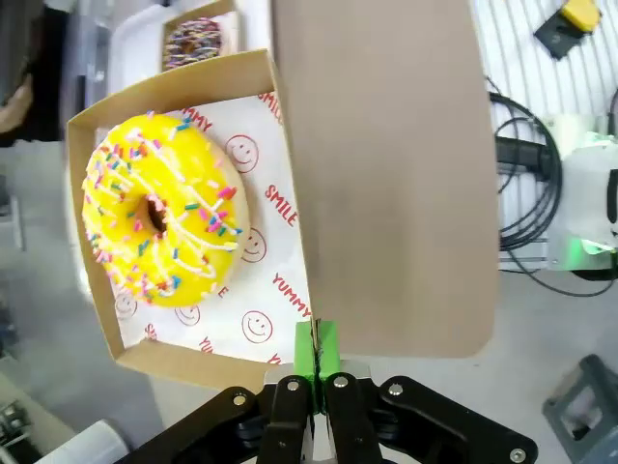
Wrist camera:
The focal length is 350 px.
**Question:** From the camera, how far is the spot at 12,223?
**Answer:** Estimated at 231.6 cm.

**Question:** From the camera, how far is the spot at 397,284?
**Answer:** Estimated at 40.5 cm.

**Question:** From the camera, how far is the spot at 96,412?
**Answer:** Estimated at 233.0 cm.

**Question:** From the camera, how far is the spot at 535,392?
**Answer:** Estimated at 109.1 cm.

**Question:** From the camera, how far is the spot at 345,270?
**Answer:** Estimated at 42.4 cm.

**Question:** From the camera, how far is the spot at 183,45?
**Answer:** Estimated at 40.3 cm.

